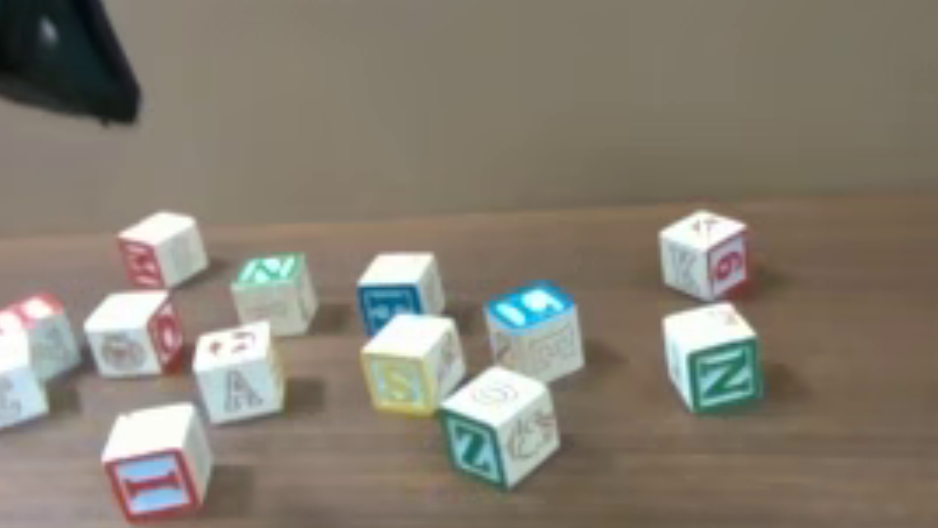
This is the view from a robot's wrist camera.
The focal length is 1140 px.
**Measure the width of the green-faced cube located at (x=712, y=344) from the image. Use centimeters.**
3.4

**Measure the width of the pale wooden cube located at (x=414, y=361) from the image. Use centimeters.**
4.3

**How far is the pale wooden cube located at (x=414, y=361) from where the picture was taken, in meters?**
0.462

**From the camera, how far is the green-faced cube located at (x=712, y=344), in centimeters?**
44.3

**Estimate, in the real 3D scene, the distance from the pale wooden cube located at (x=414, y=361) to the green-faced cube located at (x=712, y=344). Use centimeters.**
12.1

